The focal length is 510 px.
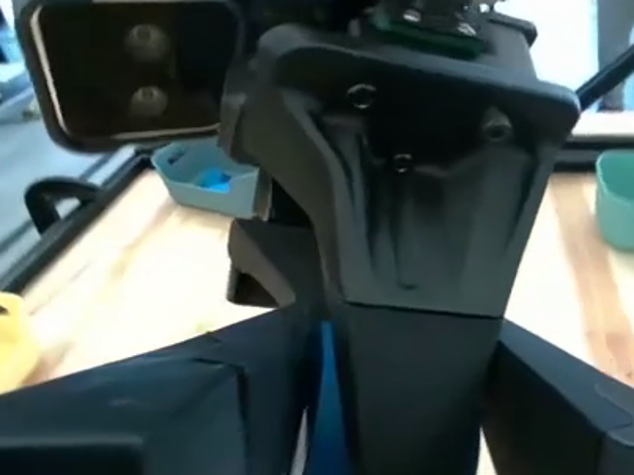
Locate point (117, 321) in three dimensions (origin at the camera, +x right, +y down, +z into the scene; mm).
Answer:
(-186, 79, 483)

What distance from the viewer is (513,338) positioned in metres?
0.085

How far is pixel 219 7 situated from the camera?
11.7cm

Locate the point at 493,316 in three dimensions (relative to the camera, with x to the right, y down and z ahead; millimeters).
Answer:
(29, 13, 83)

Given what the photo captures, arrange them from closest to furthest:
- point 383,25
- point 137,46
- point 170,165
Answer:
point 383,25 < point 137,46 < point 170,165

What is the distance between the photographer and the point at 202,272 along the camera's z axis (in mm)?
531

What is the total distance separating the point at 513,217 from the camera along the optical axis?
0.089m

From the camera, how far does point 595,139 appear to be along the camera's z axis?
641mm

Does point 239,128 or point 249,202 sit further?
point 249,202

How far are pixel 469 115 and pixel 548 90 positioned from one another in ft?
0.046

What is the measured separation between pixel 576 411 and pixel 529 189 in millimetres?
42

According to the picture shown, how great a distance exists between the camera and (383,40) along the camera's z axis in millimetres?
84

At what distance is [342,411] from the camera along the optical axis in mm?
83

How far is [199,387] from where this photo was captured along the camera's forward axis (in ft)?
0.169

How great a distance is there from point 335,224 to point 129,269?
1.669 ft

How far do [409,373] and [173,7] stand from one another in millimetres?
92

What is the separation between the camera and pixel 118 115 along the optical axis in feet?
0.409

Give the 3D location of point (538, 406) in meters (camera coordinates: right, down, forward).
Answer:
(0.031, 0.024, 0.069)

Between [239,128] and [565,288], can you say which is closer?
[239,128]

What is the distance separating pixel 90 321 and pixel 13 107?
366.2 cm

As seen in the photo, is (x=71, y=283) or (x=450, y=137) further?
(x=71, y=283)

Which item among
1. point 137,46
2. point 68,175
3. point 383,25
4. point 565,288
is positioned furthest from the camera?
point 68,175
